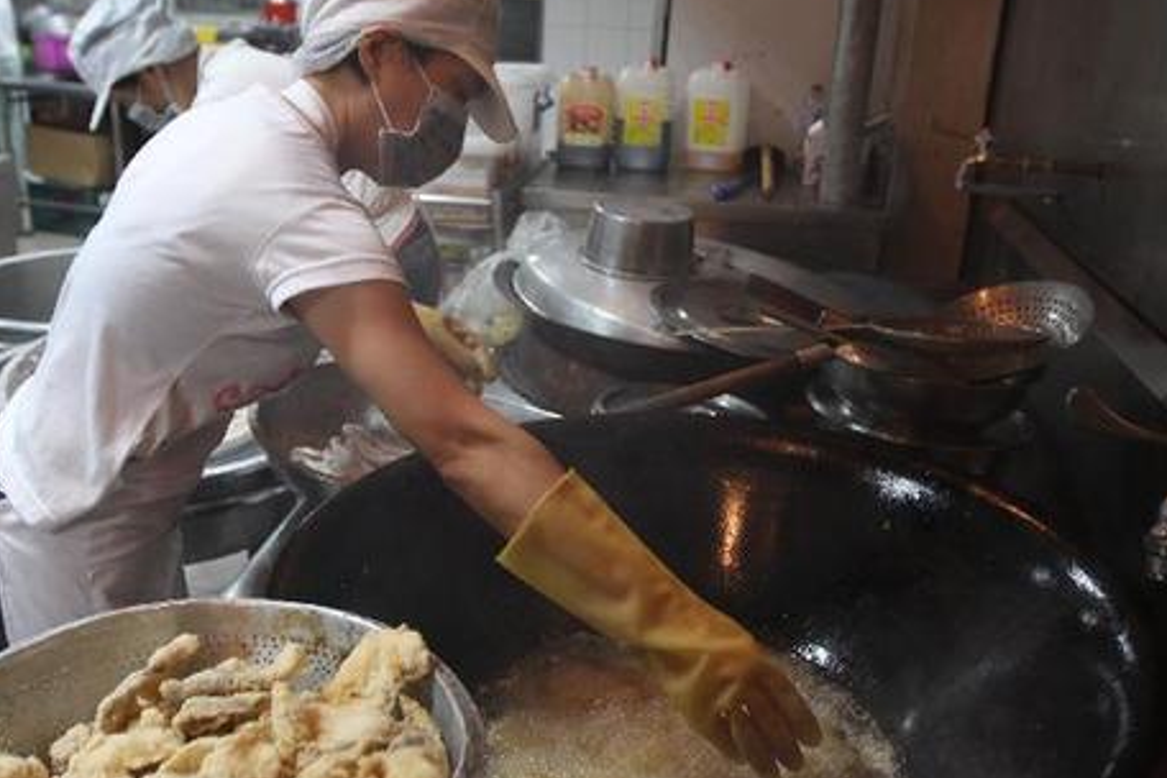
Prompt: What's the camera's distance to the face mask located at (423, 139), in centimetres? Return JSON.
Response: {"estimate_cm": 153}

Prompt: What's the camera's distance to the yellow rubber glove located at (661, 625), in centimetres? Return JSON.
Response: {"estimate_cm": 105}

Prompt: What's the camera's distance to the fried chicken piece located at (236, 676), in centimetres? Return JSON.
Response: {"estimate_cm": 86}

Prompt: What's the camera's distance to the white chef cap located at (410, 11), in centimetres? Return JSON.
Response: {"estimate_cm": 138}

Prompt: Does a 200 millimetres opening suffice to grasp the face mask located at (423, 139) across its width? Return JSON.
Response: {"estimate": true}

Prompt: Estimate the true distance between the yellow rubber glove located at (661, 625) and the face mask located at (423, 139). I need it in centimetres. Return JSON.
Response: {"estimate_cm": 74}

